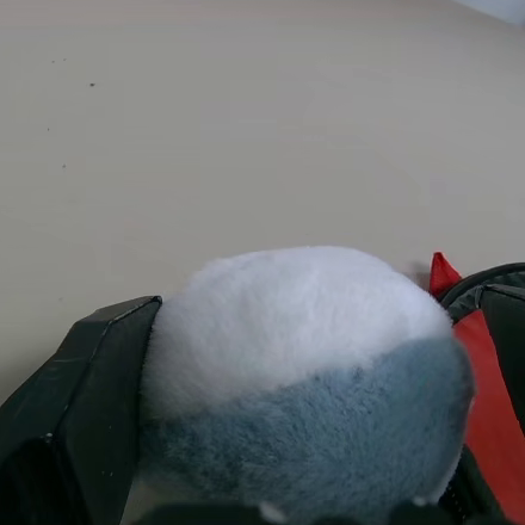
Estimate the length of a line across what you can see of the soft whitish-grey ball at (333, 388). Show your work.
Actual span ≈ 6.1 cm
Endpoints: (142, 381), (473, 394)
Span in pixels = √((473 - 142)² + (394 - 381)²) = 331 px
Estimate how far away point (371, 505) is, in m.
0.070
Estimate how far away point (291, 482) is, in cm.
7.0
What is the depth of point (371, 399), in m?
0.077
